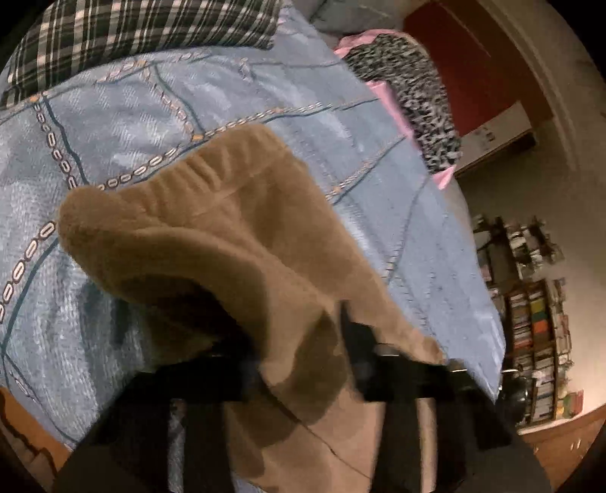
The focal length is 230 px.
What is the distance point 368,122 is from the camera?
44.4cm

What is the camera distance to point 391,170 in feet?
1.467

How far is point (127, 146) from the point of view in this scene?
0.133 m

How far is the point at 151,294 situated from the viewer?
0.289ft

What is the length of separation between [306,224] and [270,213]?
1.01 inches

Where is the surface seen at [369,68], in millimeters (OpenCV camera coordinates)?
(304, -796, 759)

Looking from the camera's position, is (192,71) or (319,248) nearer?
(319,248)

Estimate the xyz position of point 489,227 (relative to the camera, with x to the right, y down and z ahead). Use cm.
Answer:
(290.1, -33.5, 267.6)

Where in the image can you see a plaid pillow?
(144, 30)

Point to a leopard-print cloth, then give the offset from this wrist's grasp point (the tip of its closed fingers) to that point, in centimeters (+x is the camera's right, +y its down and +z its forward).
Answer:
(420,94), offset (50.4, -67.9, 58.5)

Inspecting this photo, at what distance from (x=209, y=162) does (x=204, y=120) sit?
10.5cm

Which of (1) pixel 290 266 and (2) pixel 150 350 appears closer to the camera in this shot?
(2) pixel 150 350

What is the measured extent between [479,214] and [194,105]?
427.8 centimetres

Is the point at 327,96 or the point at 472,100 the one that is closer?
the point at 327,96

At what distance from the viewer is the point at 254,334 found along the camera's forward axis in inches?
3.57

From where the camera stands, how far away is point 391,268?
31.0 centimetres

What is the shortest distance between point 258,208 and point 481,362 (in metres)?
0.851

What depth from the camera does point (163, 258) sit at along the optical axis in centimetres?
7.8

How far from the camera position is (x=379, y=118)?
1.570 ft

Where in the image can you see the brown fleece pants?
(227, 235)
